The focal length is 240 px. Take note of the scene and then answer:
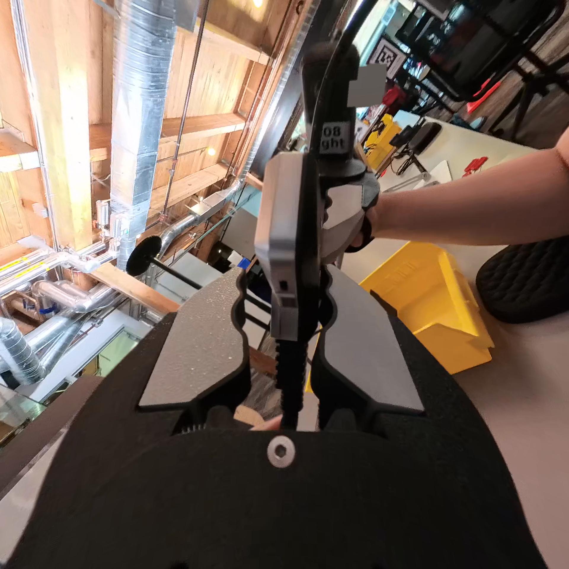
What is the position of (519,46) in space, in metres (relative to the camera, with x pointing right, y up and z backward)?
(1.165, 1.183, -1.184)

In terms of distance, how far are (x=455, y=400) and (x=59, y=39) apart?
2.647m

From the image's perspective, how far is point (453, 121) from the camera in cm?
214.0

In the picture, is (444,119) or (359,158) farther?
(444,119)

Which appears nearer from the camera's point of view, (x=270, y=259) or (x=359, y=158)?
(x=270, y=259)

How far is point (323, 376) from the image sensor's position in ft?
0.232

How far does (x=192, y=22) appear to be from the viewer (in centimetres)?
195.4

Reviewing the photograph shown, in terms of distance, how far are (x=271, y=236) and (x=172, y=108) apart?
472.1 cm

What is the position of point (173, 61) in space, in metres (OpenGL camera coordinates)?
(-1.445, 2.916, -3.117)

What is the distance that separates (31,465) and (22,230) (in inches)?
138.49

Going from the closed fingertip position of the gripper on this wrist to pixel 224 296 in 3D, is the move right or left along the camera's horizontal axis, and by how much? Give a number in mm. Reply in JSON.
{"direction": "left", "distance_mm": 24}

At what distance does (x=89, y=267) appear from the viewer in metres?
2.619

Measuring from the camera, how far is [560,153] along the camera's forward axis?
243mm

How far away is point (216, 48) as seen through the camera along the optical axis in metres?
3.701

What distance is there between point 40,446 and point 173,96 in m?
4.449

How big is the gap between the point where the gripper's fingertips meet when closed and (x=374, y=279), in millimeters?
400

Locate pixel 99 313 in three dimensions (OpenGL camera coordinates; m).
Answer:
(-2.858, -0.447, -3.692)

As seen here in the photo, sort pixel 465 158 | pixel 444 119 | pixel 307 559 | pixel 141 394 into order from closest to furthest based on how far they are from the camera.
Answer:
pixel 307 559 → pixel 141 394 → pixel 465 158 → pixel 444 119

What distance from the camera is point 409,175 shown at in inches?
41.76

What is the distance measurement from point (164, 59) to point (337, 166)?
2.638m

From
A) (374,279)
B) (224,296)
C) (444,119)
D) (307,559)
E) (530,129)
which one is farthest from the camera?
(444,119)

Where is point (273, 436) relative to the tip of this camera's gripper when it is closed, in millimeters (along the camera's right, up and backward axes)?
(-1, -42, 92)

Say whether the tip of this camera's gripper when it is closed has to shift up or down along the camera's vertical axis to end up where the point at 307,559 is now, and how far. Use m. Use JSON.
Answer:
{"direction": "down", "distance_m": 0.051}

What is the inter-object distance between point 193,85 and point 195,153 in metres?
1.346

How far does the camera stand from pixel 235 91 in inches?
196.55

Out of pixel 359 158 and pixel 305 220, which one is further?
pixel 359 158

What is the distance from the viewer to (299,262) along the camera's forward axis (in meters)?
0.086
